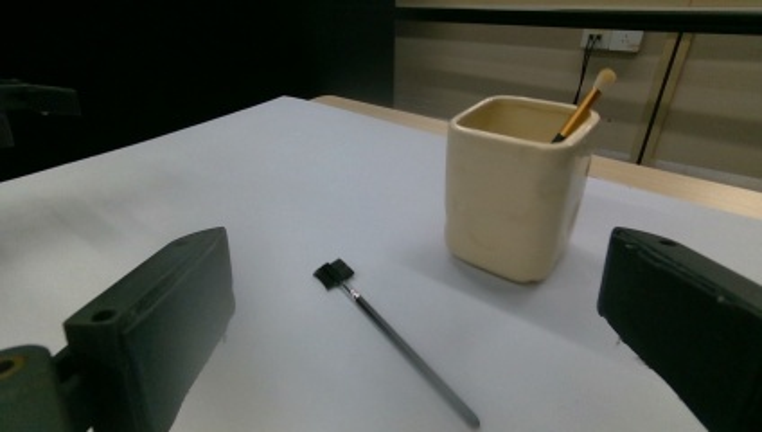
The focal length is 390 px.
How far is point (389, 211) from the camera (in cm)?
38.0
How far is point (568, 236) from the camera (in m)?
0.297
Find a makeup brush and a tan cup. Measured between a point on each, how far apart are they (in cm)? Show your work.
Makeup brush: pixel (606, 76), depth: about 25.1 cm
Tan cup: pixel (516, 175), depth: about 23.8 cm
Offset across the image: about 9.1 cm
Depth offset = 25.1 - 23.8 = 1.3 cm
Straight-line distance = sqrt(offset across the image^2 + depth offset^2) = sqrt(9.1^2 + 1.3^2) = 9.2 cm
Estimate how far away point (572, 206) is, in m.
0.261
